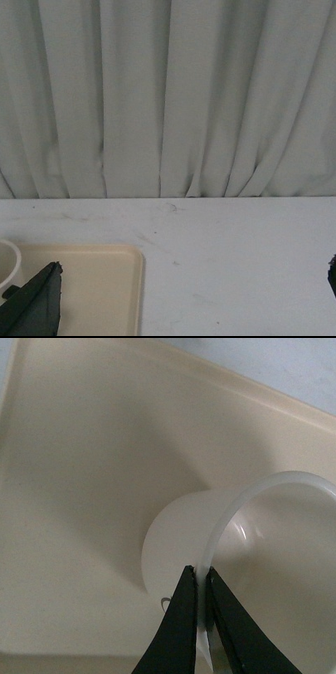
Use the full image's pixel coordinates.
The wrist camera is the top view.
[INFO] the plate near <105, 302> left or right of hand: Left
